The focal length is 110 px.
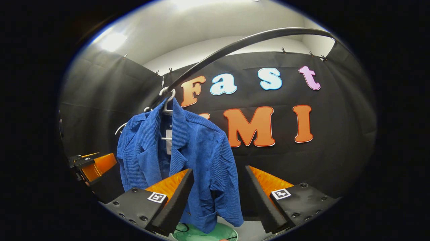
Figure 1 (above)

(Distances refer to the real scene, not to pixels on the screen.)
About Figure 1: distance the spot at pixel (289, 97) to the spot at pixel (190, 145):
0.78 m.
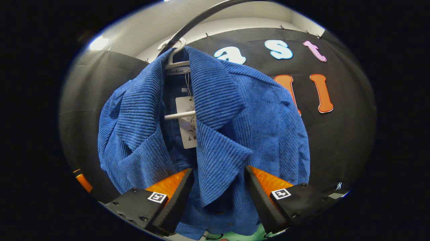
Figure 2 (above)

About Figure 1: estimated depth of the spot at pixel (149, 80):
0.94 m.
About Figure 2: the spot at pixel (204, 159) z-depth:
0.11 m.
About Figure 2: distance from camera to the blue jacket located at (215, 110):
0.11 m.
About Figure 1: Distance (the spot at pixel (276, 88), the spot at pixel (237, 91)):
0.32 m.
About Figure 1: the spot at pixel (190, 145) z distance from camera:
0.29 m.
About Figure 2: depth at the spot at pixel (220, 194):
0.10 m.
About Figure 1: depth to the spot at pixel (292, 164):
0.60 m.
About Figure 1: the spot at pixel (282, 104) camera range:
0.68 m.
